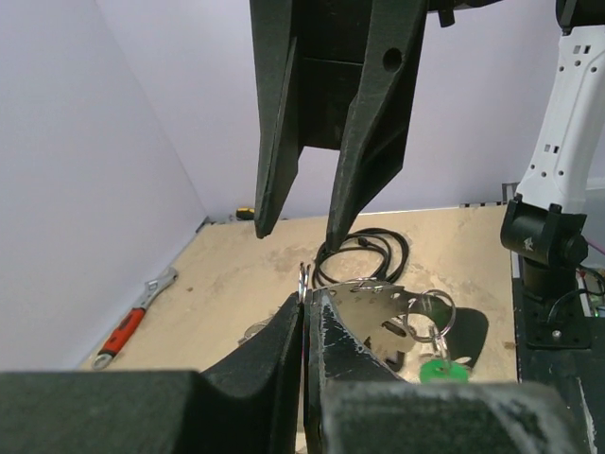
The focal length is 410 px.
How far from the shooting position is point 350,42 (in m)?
0.174

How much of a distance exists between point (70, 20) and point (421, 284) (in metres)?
0.807

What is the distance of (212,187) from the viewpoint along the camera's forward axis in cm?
105.1

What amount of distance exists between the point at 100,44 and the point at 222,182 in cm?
37.7

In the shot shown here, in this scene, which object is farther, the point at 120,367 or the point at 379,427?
the point at 120,367

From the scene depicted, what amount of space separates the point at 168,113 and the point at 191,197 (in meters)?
0.211

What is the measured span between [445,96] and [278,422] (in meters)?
0.737

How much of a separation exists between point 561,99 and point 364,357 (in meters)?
0.452

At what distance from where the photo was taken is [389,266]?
0.690m

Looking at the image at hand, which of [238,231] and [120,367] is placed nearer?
[120,367]

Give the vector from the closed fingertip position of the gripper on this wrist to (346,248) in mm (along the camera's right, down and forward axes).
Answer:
(82, 15, 624)

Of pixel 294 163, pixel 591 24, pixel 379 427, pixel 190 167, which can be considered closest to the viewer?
pixel 379 427

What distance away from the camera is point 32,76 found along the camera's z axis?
0.732 metres

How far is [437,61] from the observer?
2.244 feet

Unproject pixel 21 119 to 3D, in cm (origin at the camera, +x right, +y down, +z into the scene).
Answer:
(-47.0, -18.0, 71.3)

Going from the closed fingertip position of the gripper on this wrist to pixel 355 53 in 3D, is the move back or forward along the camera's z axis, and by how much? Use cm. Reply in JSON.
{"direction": "forward", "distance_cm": 2.7}

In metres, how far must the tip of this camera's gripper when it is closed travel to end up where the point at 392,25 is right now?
0.111

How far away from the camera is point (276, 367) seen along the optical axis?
0.084m

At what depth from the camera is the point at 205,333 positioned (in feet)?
2.300

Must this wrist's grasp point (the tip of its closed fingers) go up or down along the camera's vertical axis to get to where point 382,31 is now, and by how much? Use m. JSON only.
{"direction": "up", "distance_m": 0.104}

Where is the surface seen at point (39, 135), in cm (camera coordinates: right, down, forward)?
(-45.7, -15.9, 73.8)

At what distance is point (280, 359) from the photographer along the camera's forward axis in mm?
88

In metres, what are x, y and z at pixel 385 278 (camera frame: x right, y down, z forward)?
(0.139, 0.086, 0.669)

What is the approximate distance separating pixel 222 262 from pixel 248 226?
0.129 meters

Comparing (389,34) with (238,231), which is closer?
(389,34)

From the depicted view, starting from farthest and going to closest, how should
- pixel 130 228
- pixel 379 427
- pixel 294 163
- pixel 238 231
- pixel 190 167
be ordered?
pixel 190 167
pixel 238 231
pixel 130 228
pixel 294 163
pixel 379 427

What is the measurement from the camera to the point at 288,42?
0.171 metres
